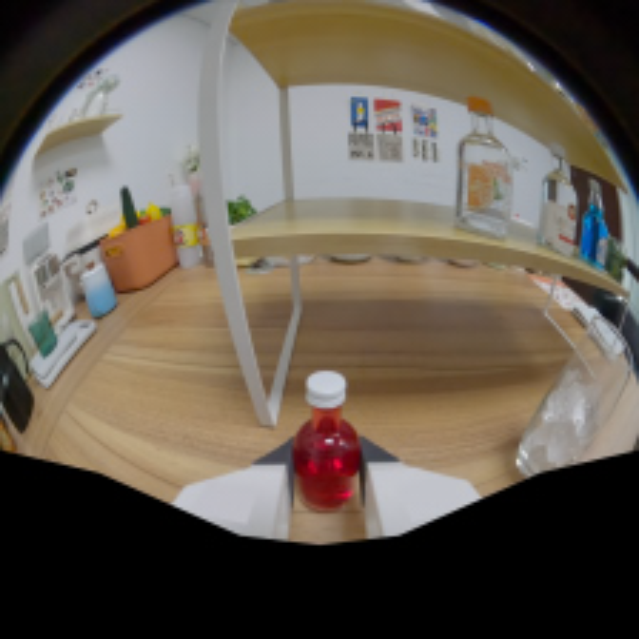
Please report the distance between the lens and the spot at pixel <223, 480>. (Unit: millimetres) approx. 76 millimetres
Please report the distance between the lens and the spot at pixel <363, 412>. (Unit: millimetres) approx. 211 millimetres
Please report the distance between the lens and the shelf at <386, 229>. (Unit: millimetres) approx. 116 millimetres
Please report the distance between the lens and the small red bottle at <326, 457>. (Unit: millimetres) approx. 103 millimetres
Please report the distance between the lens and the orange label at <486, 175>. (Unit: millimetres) approx. 96 millimetres
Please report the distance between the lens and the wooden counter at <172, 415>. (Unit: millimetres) approx. 204 millimetres
